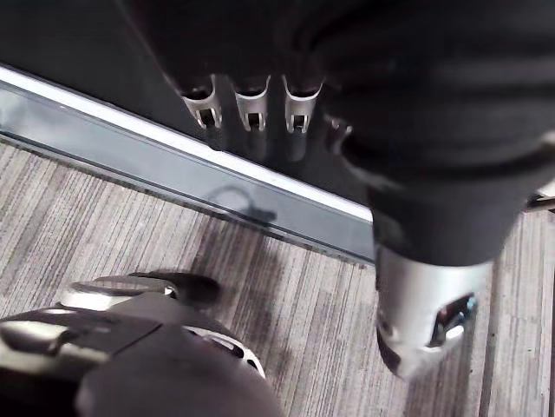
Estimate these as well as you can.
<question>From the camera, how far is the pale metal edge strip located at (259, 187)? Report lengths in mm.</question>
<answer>About 446 mm.</answer>
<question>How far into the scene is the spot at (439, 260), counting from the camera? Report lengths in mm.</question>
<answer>Roughly 77 mm.</answer>
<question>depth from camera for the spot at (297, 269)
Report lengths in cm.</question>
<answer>Looks like 57 cm.</answer>
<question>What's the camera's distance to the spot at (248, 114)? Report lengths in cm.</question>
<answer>Around 16 cm.</answer>
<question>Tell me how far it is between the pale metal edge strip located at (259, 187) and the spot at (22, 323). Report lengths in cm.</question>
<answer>Best guess: 34 cm.</answer>
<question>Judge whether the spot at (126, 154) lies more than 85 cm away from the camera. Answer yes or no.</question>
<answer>No.</answer>
